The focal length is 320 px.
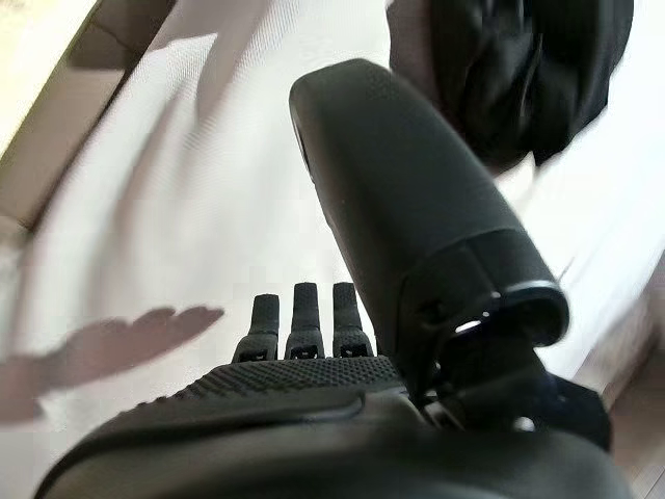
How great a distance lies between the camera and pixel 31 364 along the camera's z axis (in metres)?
0.303

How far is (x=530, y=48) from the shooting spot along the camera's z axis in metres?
0.307

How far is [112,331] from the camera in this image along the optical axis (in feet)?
1.044

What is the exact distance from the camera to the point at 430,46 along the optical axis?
0.329 metres

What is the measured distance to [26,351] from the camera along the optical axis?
302 millimetres

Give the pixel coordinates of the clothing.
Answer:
(530, 73)

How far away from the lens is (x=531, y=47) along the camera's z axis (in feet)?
1.006

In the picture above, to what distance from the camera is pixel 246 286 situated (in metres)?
0.345
